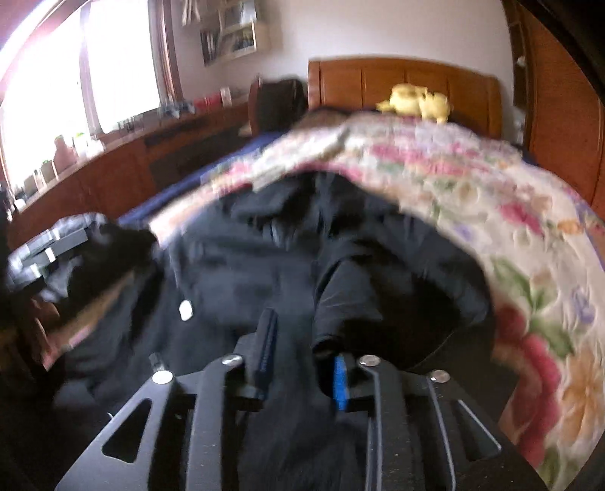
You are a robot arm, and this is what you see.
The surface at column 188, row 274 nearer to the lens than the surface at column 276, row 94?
Yes
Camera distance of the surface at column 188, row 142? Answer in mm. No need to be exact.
Around 1164 mm.
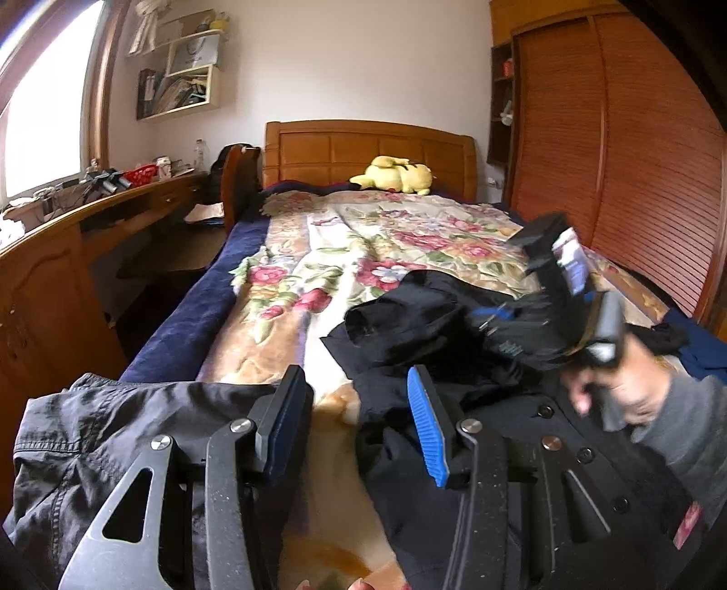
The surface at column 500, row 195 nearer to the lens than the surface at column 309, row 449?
No
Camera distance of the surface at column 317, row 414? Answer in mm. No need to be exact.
Around 309 mm.
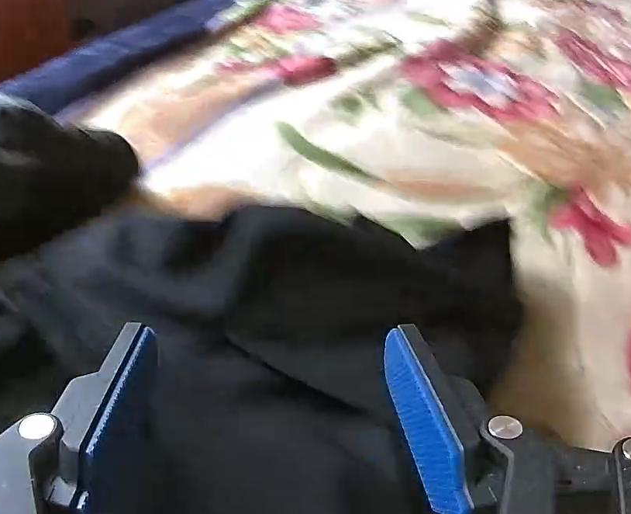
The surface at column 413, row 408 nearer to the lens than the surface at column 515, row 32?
Yes
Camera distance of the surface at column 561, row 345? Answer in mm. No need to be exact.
Around 274 mm.
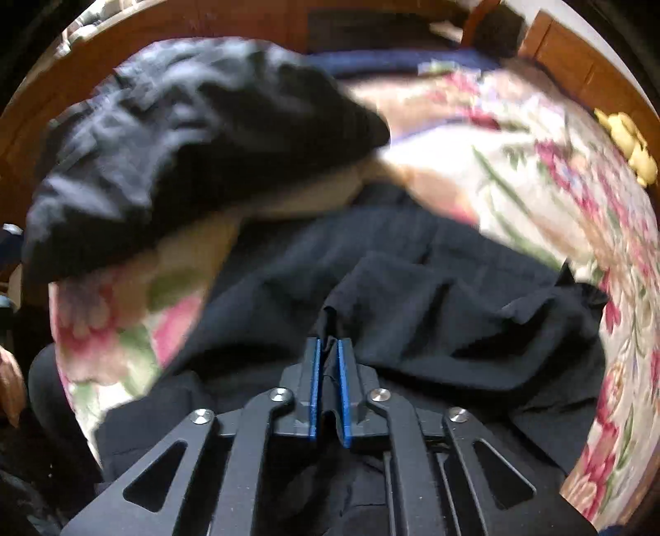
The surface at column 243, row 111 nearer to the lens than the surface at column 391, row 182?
Yes
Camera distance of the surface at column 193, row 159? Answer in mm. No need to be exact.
Around 139 mm.
